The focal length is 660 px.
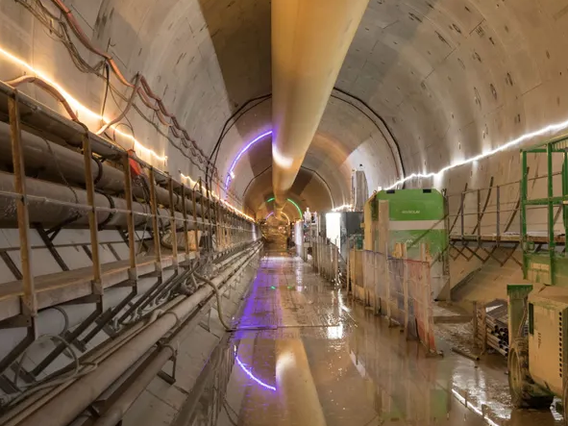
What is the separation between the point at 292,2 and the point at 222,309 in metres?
6.70

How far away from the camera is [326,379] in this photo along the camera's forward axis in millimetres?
7850

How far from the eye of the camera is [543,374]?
5.73 m

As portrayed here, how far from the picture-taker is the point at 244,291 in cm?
1732

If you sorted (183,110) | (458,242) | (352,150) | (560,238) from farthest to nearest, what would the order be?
(352,150)
(458,242)
(183,110)
(560,238)

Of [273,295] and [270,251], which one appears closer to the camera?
[273,295]

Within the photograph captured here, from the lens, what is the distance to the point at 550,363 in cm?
558

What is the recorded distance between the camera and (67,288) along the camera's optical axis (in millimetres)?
3329

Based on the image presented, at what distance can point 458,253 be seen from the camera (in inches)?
623

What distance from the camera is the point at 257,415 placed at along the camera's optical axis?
20.7 ft

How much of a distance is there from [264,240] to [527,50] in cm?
4552

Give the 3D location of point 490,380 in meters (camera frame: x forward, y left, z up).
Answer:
(7.60, -2.41, -1.95)

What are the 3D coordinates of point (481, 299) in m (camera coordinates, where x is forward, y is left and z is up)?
(13.33, -4.04, -1.77)

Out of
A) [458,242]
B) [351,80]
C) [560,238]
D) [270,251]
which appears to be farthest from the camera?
[270,251]

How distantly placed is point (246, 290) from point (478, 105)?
811cm

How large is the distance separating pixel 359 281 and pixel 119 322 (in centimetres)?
1001

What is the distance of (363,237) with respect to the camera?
1636cm

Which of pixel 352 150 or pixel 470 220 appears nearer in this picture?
pixel 470 220

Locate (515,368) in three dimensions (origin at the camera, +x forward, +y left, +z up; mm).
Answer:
(6439, -2293, -1539)

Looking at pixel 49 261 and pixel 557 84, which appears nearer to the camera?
pixel 49 261

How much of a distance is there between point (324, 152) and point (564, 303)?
999 inches

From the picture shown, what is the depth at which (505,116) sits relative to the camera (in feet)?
41.0

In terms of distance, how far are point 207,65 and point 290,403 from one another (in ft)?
27.3
